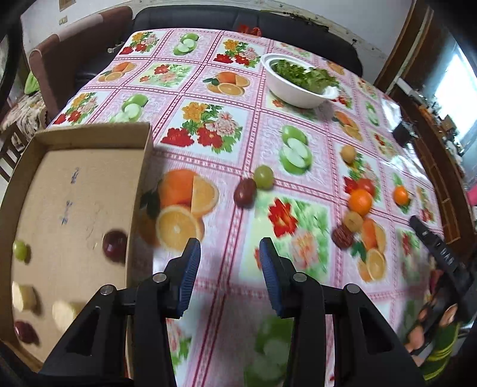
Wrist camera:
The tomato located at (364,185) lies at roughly 19.5 centimeters from the camera.
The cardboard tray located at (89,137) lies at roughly 16.8 centimeters from the camera.
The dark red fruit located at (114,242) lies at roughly 12.1 centimeters from the camera.
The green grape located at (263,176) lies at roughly 18.5 centimeters from the camera.
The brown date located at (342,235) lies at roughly 16.6 centimeters from the camera.
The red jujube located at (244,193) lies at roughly 17.5 centimeters from the camera.
